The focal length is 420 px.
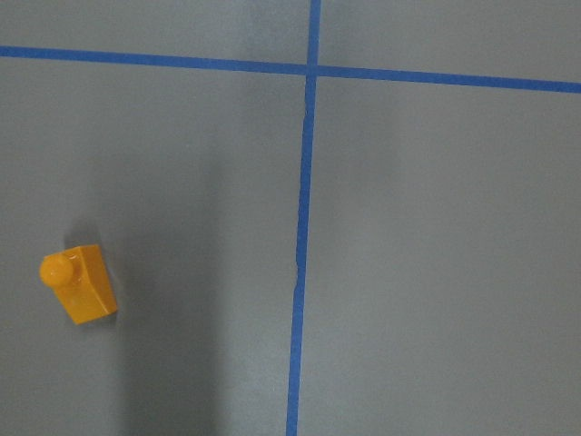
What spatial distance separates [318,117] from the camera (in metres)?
0.393

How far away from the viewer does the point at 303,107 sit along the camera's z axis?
0.392 meters

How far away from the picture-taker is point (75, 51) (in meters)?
0.387

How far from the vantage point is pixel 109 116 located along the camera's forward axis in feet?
1.269

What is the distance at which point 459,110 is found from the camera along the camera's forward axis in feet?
1.303

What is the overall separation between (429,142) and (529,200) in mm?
110

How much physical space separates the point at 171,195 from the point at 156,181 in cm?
1.9

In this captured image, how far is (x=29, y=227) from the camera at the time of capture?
38.2cm

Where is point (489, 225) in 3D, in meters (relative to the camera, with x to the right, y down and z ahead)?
(0.186, 0.009, 0.395)

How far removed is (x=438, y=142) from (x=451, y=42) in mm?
97

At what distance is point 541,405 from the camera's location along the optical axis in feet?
1.282

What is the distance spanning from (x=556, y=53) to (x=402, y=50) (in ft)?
0.490

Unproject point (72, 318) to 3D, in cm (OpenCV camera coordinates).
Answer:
(-18.8, 8.7, 35.9)

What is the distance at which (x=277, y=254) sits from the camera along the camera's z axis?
0.387 m

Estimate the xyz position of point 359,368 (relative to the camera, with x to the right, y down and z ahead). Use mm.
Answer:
(63, 140, 387)

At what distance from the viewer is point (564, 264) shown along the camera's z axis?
39.6 cm

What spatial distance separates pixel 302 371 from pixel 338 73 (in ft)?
0.914

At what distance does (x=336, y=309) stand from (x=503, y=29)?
310mm
